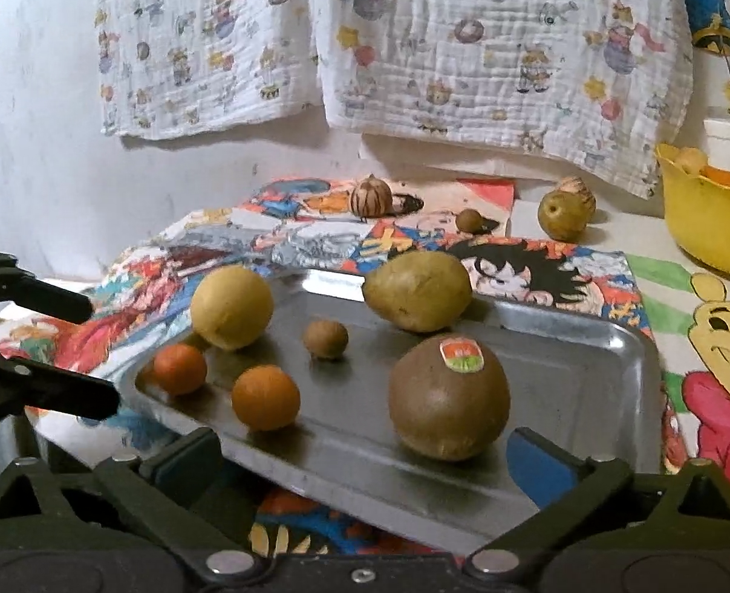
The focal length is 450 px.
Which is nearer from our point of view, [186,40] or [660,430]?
[660,430]

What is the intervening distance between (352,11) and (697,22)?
16.82 inches

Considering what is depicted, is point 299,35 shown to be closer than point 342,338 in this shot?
No

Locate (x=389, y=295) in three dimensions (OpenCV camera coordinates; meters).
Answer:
(0.015, -0.001, 0.290)

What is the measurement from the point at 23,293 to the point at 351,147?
50.4 cm

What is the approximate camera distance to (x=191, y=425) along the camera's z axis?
214 mm

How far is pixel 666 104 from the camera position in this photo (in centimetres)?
40.2

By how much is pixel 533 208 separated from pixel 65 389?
0.524 meters

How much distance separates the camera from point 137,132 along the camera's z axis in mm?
746

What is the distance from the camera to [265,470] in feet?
0.604

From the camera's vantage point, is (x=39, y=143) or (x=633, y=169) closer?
(x=633, y=169)

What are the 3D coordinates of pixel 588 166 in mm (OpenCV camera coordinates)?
(267, -159, 482)

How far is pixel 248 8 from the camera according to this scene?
22.04 inches

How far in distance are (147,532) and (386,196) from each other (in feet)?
1.624

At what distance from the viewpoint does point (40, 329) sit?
0.328 metres

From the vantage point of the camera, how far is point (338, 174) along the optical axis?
2.170 feet

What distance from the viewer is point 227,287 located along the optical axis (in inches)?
11.39

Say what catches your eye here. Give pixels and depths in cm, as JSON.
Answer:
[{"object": "sticker", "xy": [461, 356], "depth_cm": 19.2}, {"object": "green fruit", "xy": [562, 215], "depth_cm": 41.7}, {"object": "steel tray", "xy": [571, 342], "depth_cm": 27.9}, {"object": "pear", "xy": [418, 291], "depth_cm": 28.1}, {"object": "small kiwi", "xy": [469, 219], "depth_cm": 46.6}, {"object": "yellow round fruit", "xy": [232, 307], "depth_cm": 28.3}]
